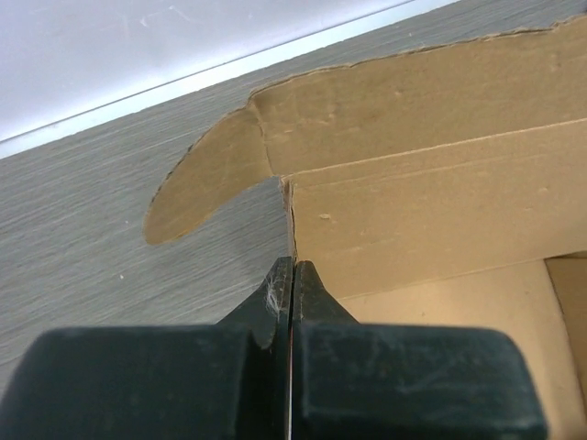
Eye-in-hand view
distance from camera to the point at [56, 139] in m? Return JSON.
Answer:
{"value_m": 0.362}
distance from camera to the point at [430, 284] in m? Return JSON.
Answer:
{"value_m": 0.351}
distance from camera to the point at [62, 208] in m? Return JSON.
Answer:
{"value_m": 0.351}
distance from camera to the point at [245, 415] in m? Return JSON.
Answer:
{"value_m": 0.043}
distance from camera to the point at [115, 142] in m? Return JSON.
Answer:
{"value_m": 0.365}
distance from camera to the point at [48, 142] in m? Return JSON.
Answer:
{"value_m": 0.359}
